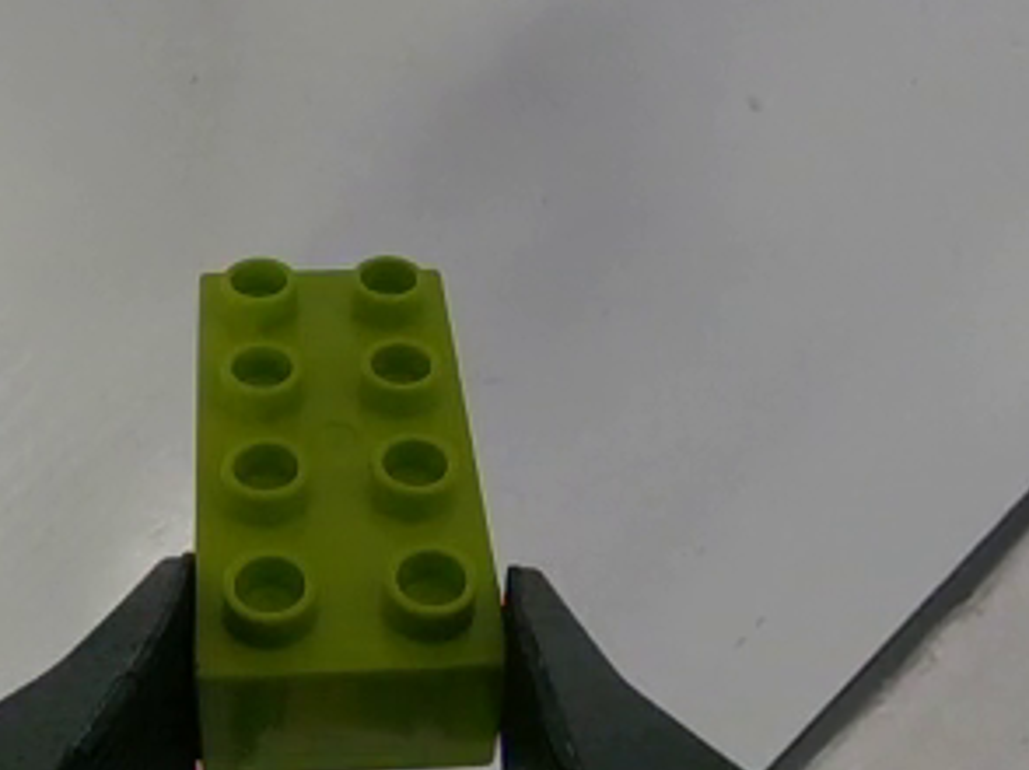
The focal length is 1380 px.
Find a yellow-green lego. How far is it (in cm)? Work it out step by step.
Pixel: (351, 600)
Opposite edges: (197, 519), (484, 519)
Apparent span = 484 - 197 = 287 px
Physical span: about 2.9 cm
Depth = focal length * physical span / apparent span = 1380 * 2.9 / 287 = 13.9 cm
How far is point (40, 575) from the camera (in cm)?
32.7
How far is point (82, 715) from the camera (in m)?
0.102
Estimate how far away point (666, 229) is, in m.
0.347
